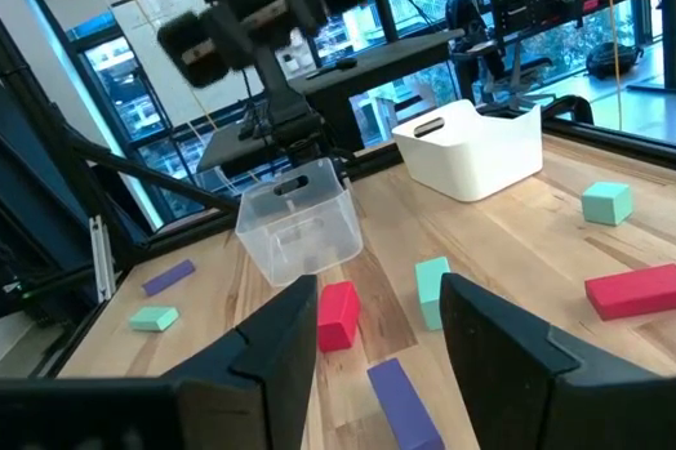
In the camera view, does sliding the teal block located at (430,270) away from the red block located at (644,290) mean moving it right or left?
Left.

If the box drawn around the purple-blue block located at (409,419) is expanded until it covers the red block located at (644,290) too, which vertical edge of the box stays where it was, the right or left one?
Left.

